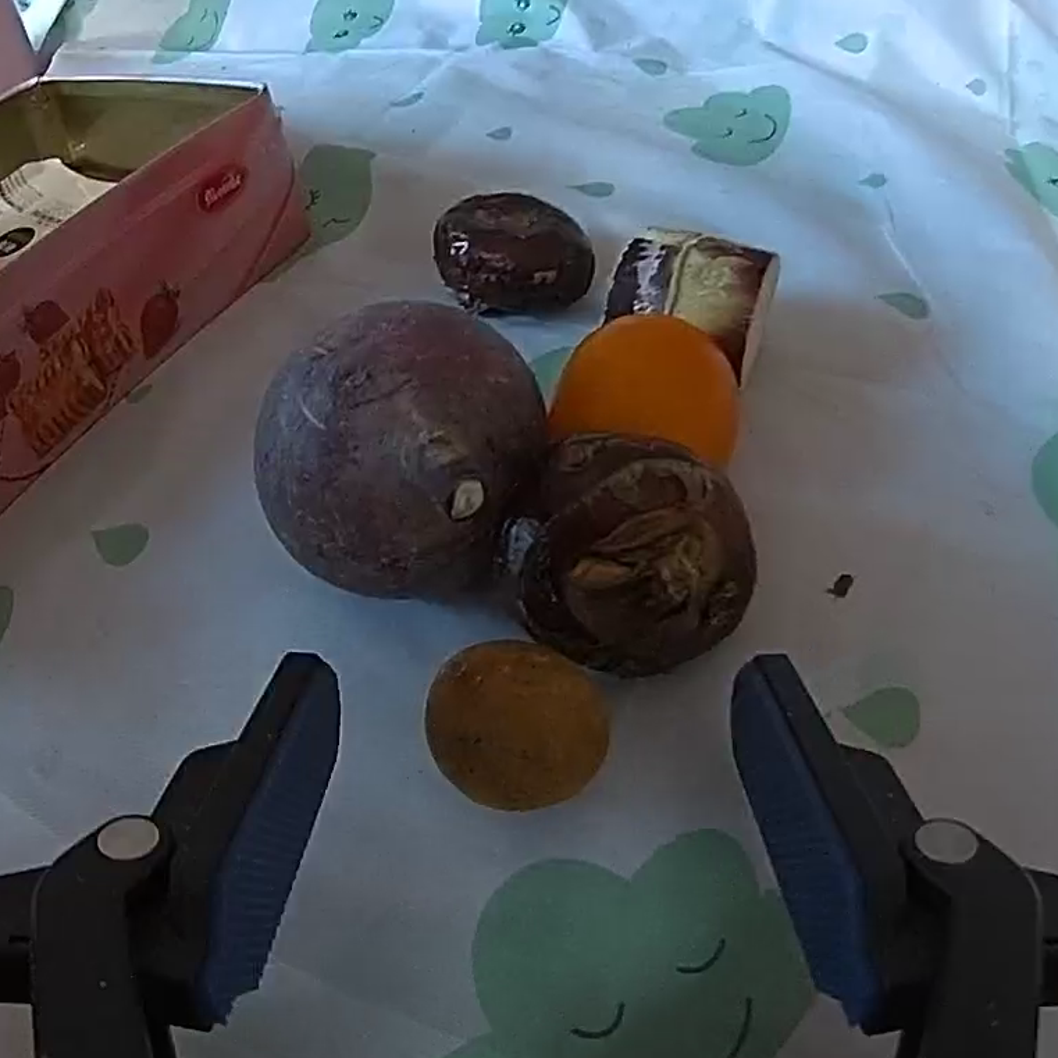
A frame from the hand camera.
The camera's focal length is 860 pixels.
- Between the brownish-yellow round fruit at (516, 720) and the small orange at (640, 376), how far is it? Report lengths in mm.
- 63 mm
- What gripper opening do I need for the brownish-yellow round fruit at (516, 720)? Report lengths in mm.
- 26 mm
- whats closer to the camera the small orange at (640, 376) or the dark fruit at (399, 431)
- the dark fruit
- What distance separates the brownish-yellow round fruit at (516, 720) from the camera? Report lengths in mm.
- 115 mm
